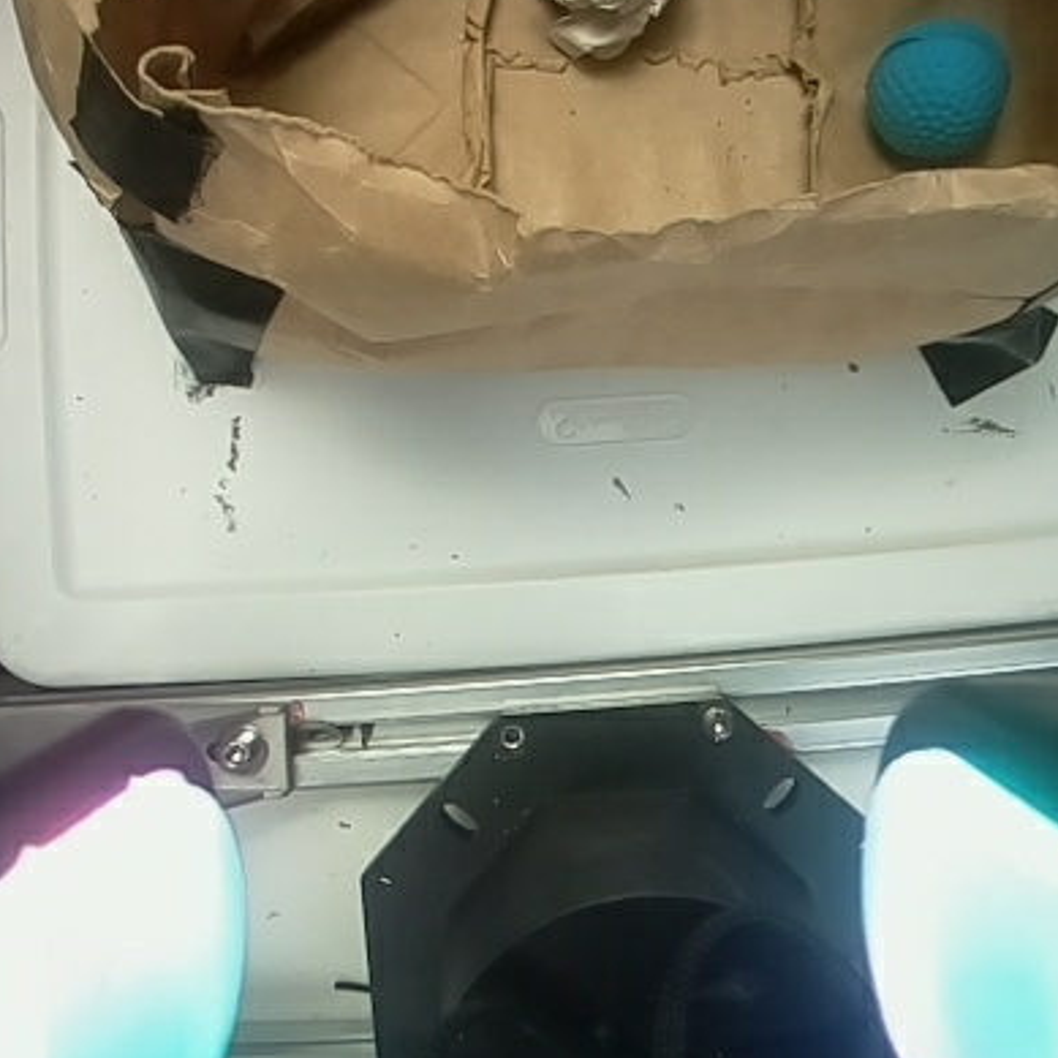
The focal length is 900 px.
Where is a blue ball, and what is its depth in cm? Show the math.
Location: (942, 77)
Opposite edges: (868, 92), (1007, 92)
Span in pixels = 1007 - 868 = 139 px
Actual span ≈ 3.9 cm
Distance from the camera = focal length * actual span / span in pixels = 900 * 3.9 / 139 = 25.3 cm
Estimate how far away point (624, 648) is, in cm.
26.7
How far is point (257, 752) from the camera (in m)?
0.26
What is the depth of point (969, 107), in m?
0.25
